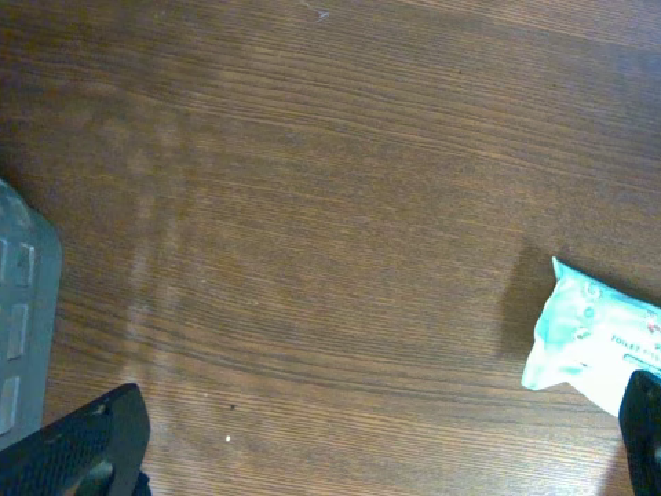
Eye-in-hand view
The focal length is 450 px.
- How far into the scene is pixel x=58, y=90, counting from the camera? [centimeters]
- 31.5 centimeters
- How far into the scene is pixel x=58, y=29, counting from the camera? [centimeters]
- 32.1 centimeters
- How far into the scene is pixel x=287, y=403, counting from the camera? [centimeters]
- 28.4 centimeters
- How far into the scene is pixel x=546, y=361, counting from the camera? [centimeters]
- 25.7 centimeters
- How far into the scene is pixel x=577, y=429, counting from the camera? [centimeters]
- 27.4 centimeters
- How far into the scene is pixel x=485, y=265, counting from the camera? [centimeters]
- 28.9 centimeters
